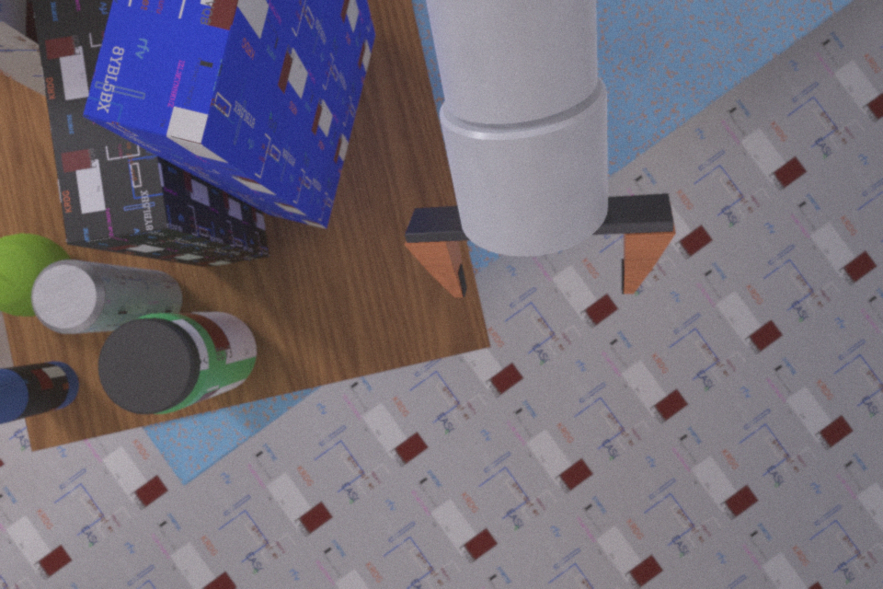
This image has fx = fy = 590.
The can at column 100, row 295 is further than the box at column 239, row 93 by how much? Answer in centimetres. -> 12.9 centimetres
What's the distance from my viewpoint to the jar at column 175, row 360? Answer in centimetres. -> 41.5 centimetres
Let me know the depth of pixel column 427, row 133. Answer in centimetres. -> 55.6 centimetres
Work out how far pixel column 521, row 236 is from the camera's viewpoint. Answer in centimetres. -> 25.5 centimetres
Taking pixel column 161, row 121 as the reference, how far behind it is pixel column 361, row 282 in depth? Answer in centimetres. -> 28.6 centimetres
